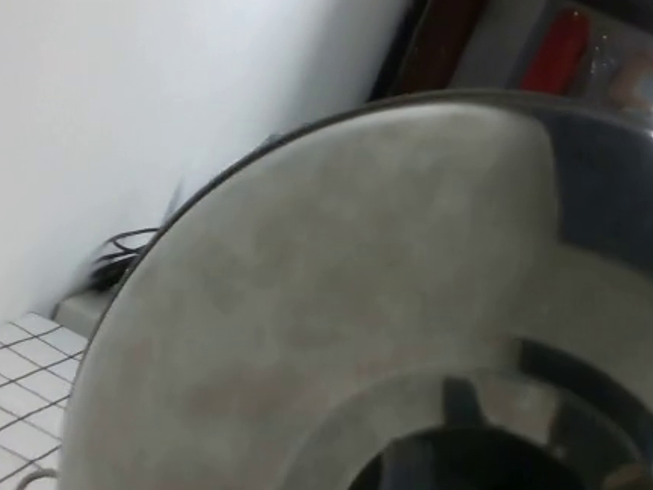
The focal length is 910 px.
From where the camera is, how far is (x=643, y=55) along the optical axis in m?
2.42

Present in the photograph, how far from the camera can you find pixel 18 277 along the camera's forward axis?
2.925 ft

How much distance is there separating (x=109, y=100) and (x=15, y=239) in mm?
161

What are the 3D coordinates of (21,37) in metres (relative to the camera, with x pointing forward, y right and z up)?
(0.709, -0.233, 0.159)

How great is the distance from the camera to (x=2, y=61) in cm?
69.9

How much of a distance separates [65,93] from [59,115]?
22 mm

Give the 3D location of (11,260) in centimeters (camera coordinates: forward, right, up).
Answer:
(86.1, -29.6, -1.5)

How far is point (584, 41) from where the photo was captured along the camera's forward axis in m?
2.48

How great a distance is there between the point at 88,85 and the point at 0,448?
33.0 cm

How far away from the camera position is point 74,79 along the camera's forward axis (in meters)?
0.81

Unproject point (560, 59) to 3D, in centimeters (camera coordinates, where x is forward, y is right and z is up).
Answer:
(249.7, 62.9, 49.9)

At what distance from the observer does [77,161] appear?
888 millimetres

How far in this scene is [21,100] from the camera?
0.75 m

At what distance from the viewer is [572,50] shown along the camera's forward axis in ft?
8.16

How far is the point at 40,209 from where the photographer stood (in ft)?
2.83

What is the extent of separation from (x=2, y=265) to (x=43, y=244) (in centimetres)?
6.0
